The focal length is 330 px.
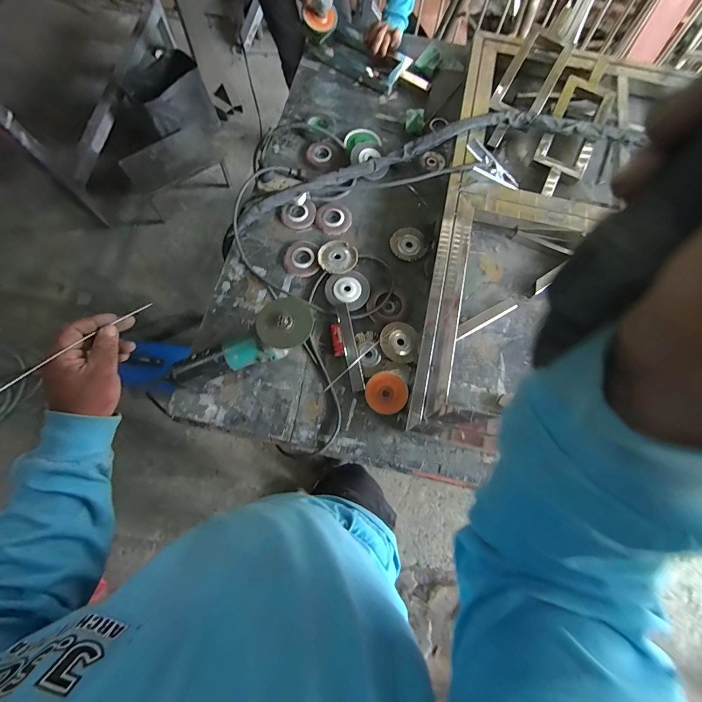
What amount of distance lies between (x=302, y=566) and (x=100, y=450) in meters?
0.27

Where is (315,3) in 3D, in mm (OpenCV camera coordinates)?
(-90, -879, 836)

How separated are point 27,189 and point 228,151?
2.835 feet

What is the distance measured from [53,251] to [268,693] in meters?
1.83

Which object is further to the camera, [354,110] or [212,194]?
[212,194]

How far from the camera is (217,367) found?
0.62 metres

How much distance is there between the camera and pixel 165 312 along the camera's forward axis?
56.26 inches

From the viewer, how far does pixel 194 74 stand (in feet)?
4.55

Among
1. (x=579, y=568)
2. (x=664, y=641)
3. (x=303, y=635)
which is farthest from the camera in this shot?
(x=664, y=641)

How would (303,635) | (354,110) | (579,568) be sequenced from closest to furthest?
(579,568)
(303,635)
(354,110)

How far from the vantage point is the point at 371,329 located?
0.70 metres

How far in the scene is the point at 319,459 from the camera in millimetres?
1204

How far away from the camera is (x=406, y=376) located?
2.200 feet

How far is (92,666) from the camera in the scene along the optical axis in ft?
0.64

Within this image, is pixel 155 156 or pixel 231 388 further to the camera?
pixel 155 156

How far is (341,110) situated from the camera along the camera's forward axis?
873 mm

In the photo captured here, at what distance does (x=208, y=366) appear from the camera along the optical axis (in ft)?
2.02

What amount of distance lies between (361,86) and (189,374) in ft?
2.88

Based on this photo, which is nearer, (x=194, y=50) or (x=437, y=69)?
(x=437, y=69)

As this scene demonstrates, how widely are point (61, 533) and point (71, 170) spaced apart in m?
1.57

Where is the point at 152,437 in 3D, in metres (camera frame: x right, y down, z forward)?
(-0.698, 0.304, 1.162)

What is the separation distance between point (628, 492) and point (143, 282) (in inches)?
66.77

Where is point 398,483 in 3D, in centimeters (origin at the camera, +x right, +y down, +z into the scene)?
(18.4, 51.0, 127.7)
